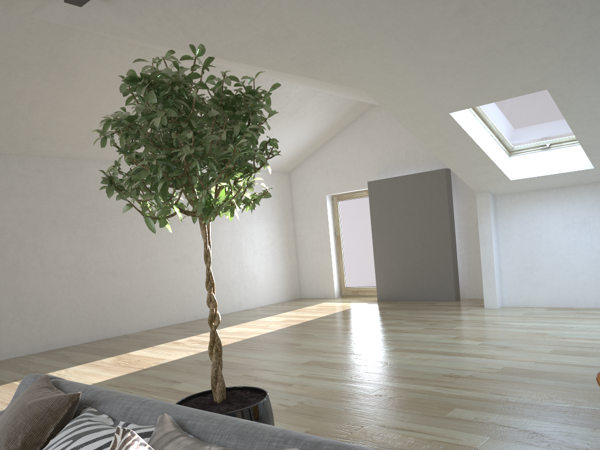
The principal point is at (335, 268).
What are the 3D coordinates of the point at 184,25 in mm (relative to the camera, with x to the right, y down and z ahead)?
(-1444, -2309, 4948)

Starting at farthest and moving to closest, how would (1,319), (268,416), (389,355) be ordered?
1. (1,319)
2. (389,355)
3. (268,416)

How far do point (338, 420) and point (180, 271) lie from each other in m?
6.36

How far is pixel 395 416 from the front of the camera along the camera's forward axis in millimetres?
3455

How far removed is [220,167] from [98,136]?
6326 mm

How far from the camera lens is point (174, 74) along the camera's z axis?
6.58 feet

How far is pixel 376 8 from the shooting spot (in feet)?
14.3

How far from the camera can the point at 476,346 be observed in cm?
530

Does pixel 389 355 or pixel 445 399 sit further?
pixel 389 355

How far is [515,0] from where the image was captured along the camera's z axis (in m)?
4.06

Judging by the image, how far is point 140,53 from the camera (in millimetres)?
6247

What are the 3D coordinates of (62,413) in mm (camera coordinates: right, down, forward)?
(-1011, 539, 1922)

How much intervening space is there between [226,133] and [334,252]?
883cm

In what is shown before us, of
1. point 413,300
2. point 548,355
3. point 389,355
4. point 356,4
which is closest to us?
point 356,4

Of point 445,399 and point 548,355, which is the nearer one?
point 445,399

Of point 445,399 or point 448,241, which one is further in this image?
point 448,241

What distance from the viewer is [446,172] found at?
872 centimetres

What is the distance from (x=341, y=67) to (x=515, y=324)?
3591 millimetres

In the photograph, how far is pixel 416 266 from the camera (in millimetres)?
9227

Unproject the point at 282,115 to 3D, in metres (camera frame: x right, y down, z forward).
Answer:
(-0.91, -2.62, 8.92)

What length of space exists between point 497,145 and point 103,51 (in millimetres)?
4921

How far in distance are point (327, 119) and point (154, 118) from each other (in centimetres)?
818

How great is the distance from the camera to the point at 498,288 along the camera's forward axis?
7696 mm
